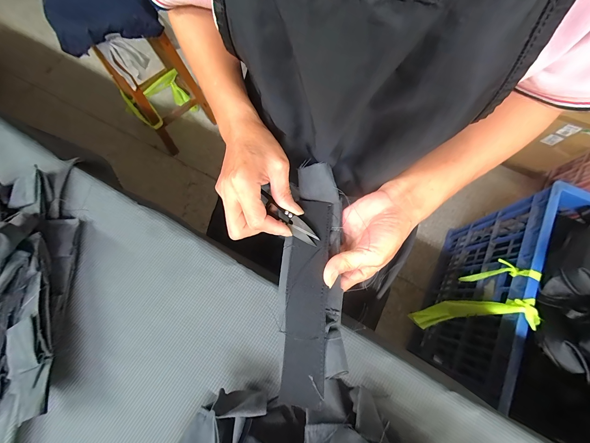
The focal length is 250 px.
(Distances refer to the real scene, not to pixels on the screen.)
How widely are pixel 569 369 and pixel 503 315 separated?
143mm

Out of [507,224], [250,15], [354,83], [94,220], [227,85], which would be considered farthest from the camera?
[507,224]

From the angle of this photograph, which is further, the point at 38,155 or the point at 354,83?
the point at 38,155

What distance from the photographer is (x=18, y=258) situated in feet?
0.930

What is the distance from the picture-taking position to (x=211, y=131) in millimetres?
1348

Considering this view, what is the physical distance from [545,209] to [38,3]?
9.596 ft

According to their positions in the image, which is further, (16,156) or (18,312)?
(16,156)

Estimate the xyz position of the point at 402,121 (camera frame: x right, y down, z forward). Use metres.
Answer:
(0.085, -0.080, 0.197)

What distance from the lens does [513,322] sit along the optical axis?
0.612m

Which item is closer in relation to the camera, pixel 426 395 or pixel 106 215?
pixel 426 395

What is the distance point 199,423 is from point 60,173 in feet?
1.251

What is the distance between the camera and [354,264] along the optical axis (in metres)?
0.222

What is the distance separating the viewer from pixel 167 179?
129.5 centimetres

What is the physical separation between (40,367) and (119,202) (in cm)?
20.5

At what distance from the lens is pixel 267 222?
0.220 meters

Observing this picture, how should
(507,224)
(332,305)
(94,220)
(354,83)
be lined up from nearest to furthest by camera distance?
(354,83)
(332,305)
(94,220)
(507,224)

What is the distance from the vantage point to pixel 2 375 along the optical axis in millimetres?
288

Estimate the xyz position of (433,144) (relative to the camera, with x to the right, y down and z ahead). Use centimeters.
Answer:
(11.1, -6.1, 19.9)

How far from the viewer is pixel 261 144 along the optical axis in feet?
0.745

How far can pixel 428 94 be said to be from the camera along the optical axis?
166 millimetres

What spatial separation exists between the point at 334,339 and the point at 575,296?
0.715m

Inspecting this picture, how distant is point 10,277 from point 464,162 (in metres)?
0.503

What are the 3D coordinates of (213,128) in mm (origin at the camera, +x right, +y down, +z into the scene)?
(-442, -506, 1350)
